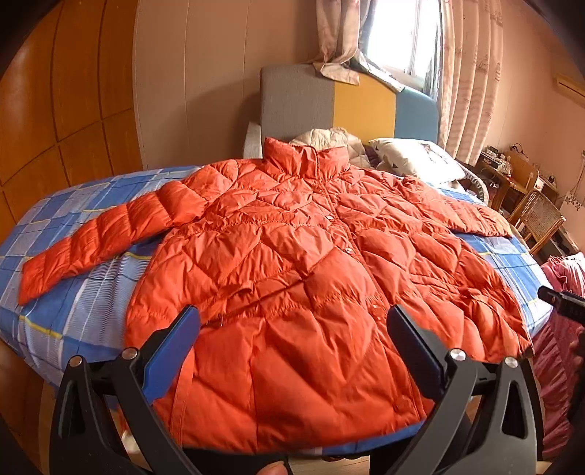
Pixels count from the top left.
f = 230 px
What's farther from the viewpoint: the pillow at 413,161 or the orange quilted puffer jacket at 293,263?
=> It's the pillow.
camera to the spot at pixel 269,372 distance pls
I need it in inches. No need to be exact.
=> 7 in from the camera.
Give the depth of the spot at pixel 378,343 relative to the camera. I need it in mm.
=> About 191 mm from the camera.
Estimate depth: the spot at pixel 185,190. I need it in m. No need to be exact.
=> The camera is 0.38 m from the spot at pixel 185,190.
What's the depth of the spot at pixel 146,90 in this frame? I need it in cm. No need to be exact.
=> The camera is 105 cm from the spot at pixel 146,90.
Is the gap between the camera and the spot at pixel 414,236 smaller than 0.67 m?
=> yes
